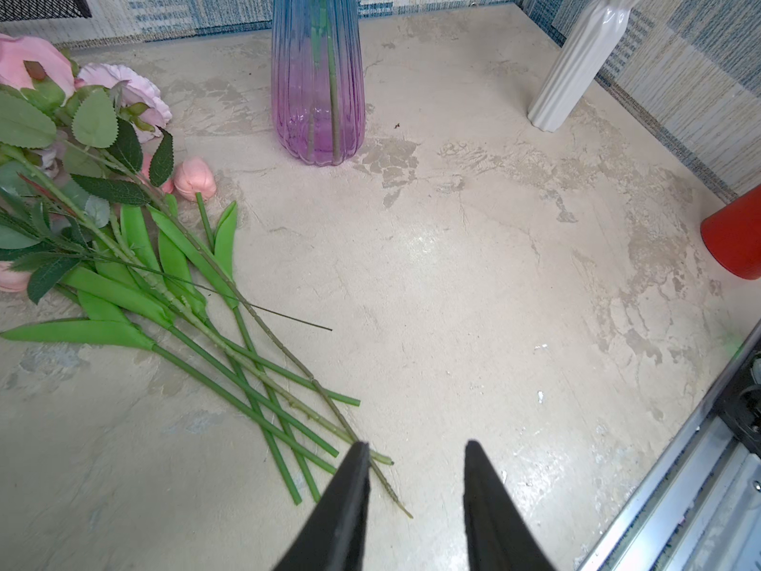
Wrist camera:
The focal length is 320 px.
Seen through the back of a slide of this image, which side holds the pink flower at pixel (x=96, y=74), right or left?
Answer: right
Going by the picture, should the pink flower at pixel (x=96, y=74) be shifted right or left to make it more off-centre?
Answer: left
